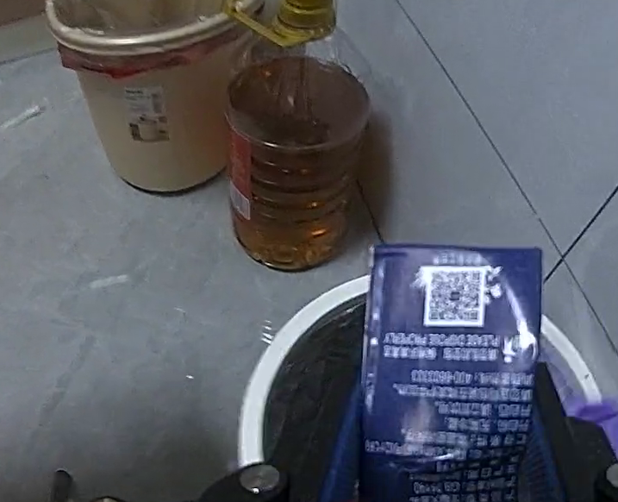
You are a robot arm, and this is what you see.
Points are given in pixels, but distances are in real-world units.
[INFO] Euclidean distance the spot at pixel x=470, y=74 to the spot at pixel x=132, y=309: 47.2 centimetres
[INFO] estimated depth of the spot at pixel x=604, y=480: 6.8 centimetres
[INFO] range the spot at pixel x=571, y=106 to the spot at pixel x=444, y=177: 20.0 centimetres
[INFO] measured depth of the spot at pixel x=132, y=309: 63.5 centimetres
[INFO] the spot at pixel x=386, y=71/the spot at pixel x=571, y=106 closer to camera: the spot at pixel x=571, y=106
